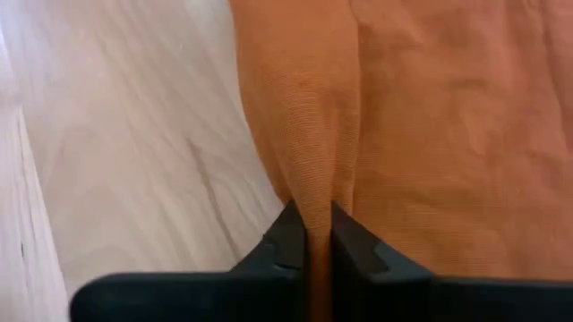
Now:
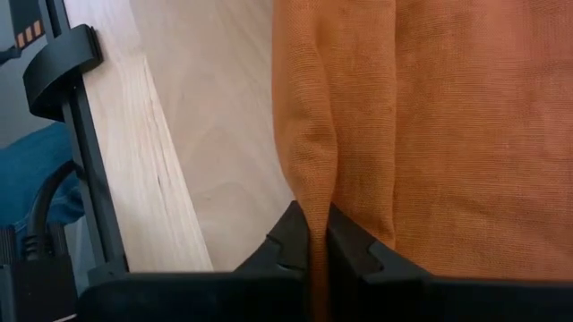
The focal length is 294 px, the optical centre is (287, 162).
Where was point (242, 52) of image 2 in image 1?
[129, 110]
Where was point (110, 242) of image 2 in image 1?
out of view
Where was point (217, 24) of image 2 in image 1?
[105, 82]
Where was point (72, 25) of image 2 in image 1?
out of view
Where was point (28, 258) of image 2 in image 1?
out of view
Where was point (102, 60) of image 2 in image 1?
out of view
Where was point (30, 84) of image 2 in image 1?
out of view
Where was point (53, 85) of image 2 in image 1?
out of view
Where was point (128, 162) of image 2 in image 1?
out of view
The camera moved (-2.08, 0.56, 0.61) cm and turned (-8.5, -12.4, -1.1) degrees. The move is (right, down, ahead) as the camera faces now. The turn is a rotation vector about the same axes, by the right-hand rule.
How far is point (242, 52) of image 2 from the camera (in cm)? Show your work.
Match in image 1: (129, 110)
Lens distortion: small
With the camera's turn undone = (129, 110) rotated by (8.5, 12.4, 1.1) degrees = (201, 68)
Shift in x = 201 - 242 = -41 px
Pixels from centre = 201 - 287 = -86 px
Depth = (focal length * move right - pixels from centre * move ahead) / shift = (294 * (-2.08) - (-86) * 0.61) / (-41) = (-611.52 - (-52.46)) / (-41) = -559.06 / (-41) = 13.6 cm
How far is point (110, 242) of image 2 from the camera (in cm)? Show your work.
Match in image 1: out of view, so can't triangulate
Depth by eye ≈ 14.5 cm
